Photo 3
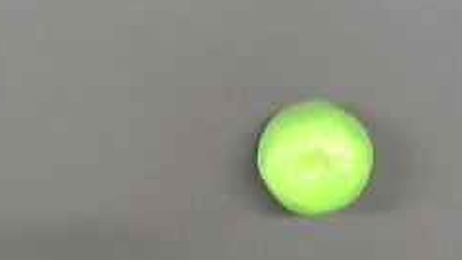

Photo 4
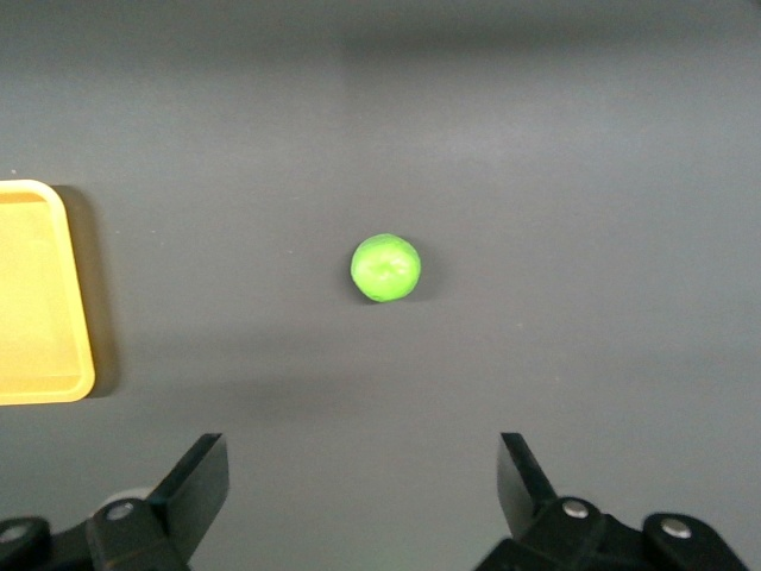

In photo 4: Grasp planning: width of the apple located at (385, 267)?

73 millimeters

